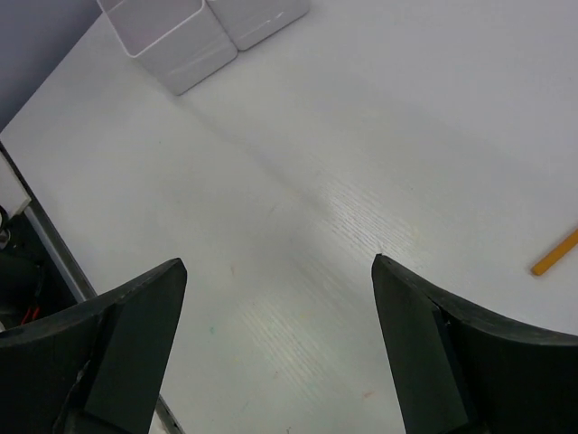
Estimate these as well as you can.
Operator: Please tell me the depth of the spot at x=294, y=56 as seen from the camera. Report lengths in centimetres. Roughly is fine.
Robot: ~37cm
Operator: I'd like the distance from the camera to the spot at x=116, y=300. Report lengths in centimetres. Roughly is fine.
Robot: ~10cm
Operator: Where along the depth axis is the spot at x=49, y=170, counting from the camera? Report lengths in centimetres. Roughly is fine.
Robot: ~45cm
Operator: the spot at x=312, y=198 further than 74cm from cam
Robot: No
